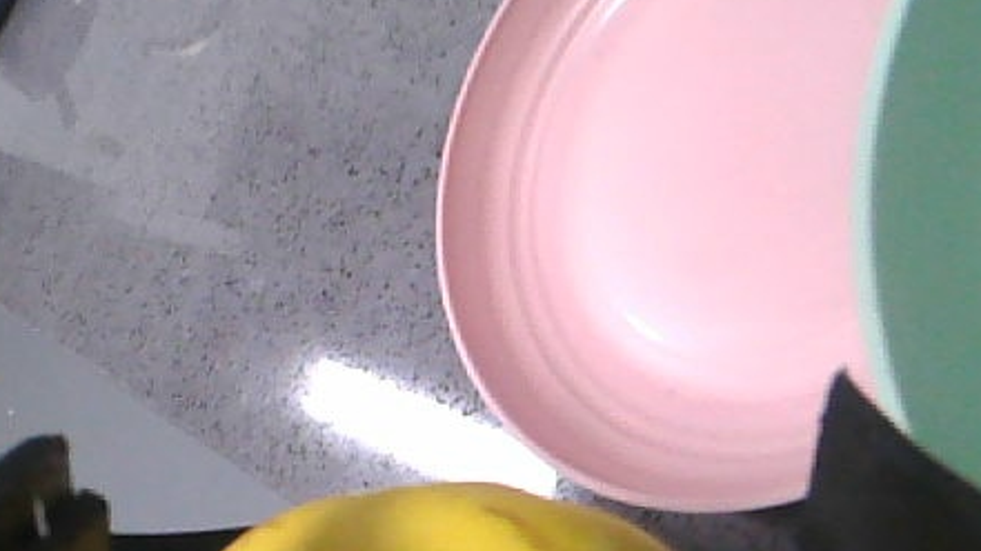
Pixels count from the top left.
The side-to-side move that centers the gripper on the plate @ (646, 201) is 2 inches right.
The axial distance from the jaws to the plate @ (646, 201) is 8 inches.
